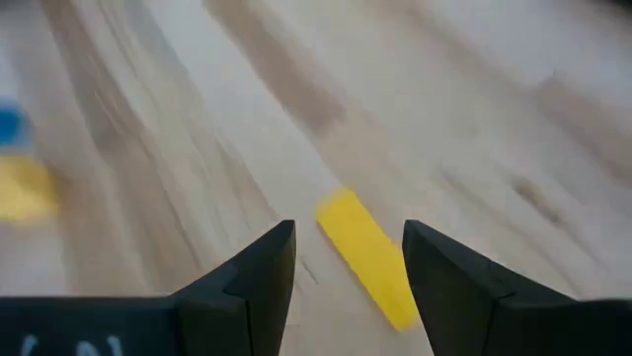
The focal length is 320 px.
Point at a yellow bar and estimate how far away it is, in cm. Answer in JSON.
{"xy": [366, 256], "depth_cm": 19.3}
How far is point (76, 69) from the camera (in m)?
0.337
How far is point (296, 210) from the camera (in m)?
0.221
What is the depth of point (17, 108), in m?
0.326
